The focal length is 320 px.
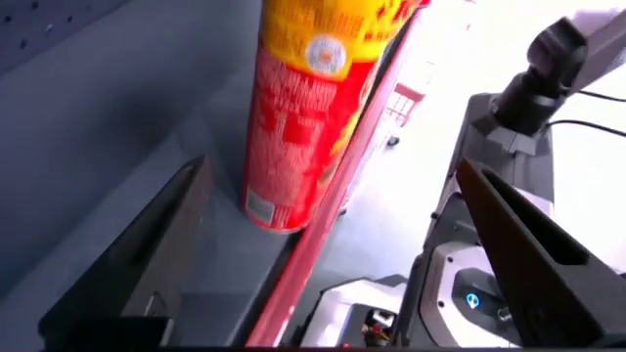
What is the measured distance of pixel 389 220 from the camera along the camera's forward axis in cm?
136.1

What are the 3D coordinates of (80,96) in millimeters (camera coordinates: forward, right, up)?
(285, -206, 76)

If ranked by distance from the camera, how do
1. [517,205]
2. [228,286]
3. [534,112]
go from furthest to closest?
[534,112] → [228,286] → [517,205]

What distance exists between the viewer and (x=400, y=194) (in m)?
1.464

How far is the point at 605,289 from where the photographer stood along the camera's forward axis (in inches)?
2.90

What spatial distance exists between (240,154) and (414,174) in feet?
4.529

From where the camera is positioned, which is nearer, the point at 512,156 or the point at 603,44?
the point at 603,44

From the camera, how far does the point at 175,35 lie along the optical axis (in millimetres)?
355

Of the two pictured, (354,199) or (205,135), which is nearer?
(205,135)

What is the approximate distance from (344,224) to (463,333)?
3.134ft

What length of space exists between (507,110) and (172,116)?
497 mm

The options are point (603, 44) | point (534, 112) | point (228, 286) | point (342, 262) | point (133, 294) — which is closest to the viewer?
point (133, 294)

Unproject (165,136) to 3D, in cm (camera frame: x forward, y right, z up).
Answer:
(28.3, -12.9, 4.0)

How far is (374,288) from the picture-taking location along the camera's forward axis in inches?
39.98

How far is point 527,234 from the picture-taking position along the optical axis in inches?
3.50

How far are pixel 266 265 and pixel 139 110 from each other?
185 millimetres

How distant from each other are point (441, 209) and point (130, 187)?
15.53 inches

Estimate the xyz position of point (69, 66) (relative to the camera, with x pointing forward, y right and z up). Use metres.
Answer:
(0.300, -0.227, 0.108)

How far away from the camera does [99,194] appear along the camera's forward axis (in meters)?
0.244

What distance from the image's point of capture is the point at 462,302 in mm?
376

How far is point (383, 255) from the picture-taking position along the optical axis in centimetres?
125.9

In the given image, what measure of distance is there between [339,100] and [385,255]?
3.914 feet
